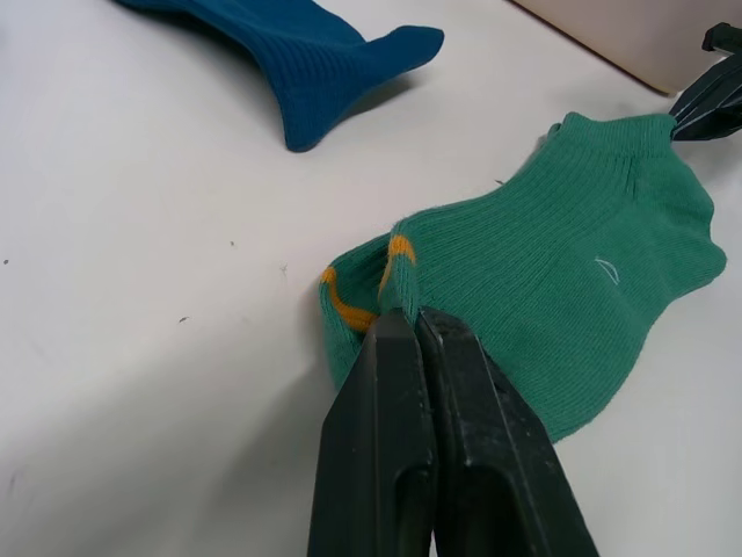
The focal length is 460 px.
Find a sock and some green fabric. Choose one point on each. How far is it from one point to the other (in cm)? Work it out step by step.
Sock: at (318, 64), depth ≈ 17.3 cm
Green fabric: at (560, 266), depth ≈ 15.6 cm
Gap in the image plane ≈ 11.4 cm
Depth gap = 17.3 - 15.6 = 1.7 cm
Distance = √(gap in the image plane² + depth gap²) = √(11.4² + 1.7²) = 11.5 cm
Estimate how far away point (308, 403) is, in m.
0.114
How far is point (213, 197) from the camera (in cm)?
14.6
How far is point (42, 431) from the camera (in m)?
0.095
